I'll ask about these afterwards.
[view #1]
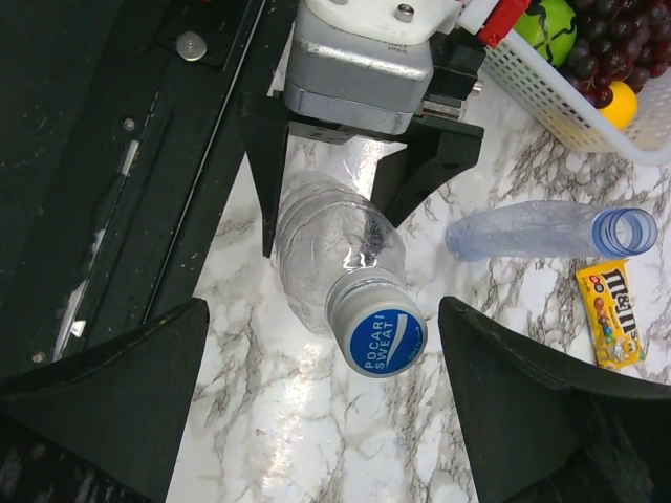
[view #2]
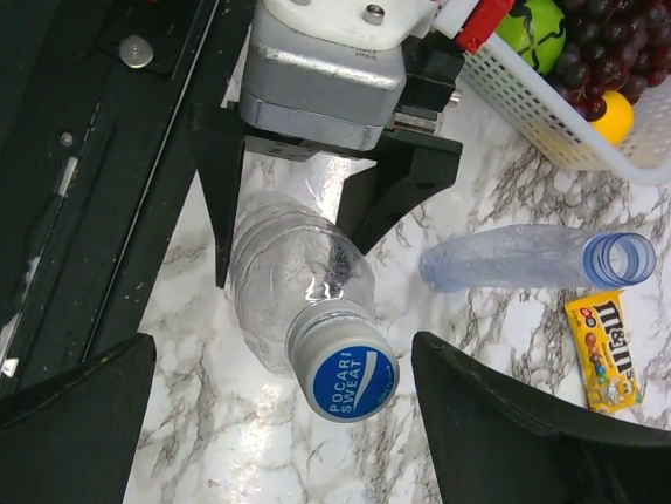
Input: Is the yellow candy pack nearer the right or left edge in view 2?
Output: right
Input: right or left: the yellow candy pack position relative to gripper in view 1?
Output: right
